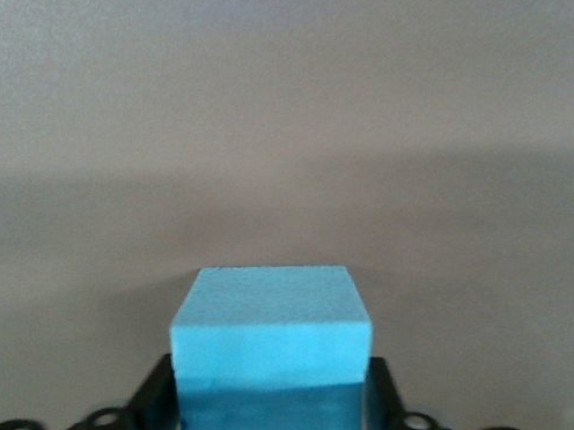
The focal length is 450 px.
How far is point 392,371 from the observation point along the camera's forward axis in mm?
196

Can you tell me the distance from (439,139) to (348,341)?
8.3 centimetres

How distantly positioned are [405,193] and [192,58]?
0.305 ft

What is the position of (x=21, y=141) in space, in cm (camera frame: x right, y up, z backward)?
(-9.6, 2.7, -16.5)

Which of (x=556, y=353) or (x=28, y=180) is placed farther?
(x=556, y=353)

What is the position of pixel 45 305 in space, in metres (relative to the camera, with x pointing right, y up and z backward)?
(-0.097, -0.037, -0.183)

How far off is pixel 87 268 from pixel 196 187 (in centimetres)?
5.5

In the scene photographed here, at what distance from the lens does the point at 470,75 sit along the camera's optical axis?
161 mm

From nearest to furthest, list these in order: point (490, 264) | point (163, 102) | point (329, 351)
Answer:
point (329, 351)
point (163, 102)
point (490, 264)

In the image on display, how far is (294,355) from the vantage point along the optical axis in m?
0.141

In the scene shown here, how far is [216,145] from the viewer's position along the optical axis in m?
0.166

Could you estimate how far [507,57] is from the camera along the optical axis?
15.9 centimetres

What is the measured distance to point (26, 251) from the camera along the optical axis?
17.7 cm

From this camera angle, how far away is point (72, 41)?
6.13 inches

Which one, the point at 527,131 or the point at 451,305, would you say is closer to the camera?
the point at 527,131

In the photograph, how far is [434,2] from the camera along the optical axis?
154 millimetres

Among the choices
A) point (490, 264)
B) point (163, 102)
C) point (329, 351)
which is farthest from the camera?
point (490, 264)

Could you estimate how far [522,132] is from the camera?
0.167 meters

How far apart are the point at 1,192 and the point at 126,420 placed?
106 millimetres

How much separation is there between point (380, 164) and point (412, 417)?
0.091m

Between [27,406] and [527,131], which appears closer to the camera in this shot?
[527,131]

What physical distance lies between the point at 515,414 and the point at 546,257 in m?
0.080

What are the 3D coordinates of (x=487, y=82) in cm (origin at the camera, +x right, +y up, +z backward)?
(7.4, 4.9, -16.2)
